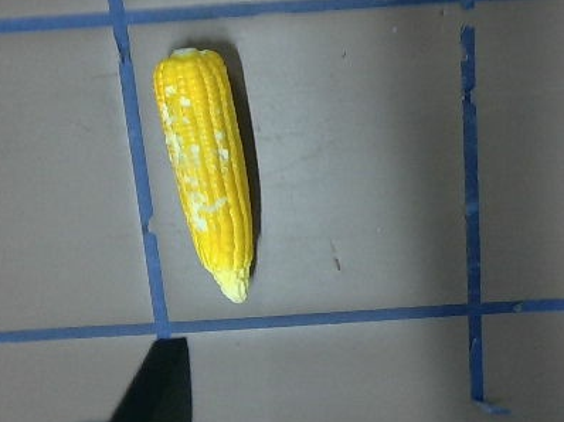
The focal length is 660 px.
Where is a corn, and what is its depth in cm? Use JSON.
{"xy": [193, 94], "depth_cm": 41.5}
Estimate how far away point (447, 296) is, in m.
0.50
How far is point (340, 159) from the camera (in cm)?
47.5
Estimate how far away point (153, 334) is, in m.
0.51
